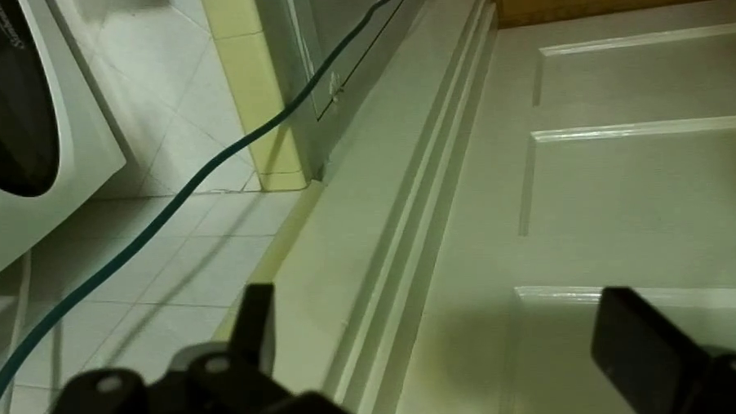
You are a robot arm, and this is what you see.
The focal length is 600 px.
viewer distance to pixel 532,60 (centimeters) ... 120.7
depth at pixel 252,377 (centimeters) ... 10.8
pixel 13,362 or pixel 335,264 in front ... pixel 13,362
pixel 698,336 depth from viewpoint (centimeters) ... 54.8
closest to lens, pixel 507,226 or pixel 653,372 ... pixel 653,372
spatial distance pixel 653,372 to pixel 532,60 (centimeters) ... 114.5
